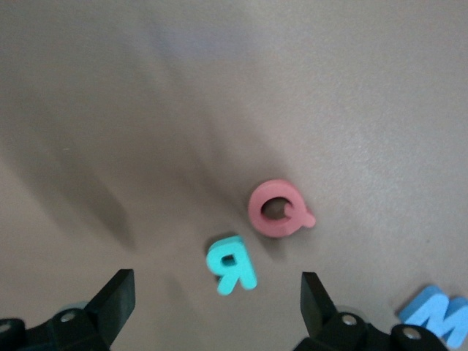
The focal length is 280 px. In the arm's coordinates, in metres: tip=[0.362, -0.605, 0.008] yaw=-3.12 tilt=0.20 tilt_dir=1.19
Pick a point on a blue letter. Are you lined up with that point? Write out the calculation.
Blue letter: pixel (228, 259)
Spot straight below the gripper: (221, 273)
Offset right in the picture ≈ 0.004 m
Offset up in the picture ≈ 0.008 m
Picture right, in the arm's axes = (cos(yaw), sin(yaw)) = (cos(-3.12), sin(-3.12)) = (-1.000, -0.022)
Picture up, in the arm's axes = (-sin(yaw), cos(yaw)) = (0.022, -1.000)
Move = offset right × picture right + offset up × picture up = 0.004 × (-1.000, -0.022) + 0.008 × (0.022, -1.000) = (-0.004, -0.008) m
Target = tip + move = (0.362, -0.605) + (-0.004, -0.008) = (0.358, -0.613) m
Length of the move = √((-0.004)² + (-0.008)²) = 0.009 m
Lined up (within 0.02 m)? 0.009 < 0.02, so yes
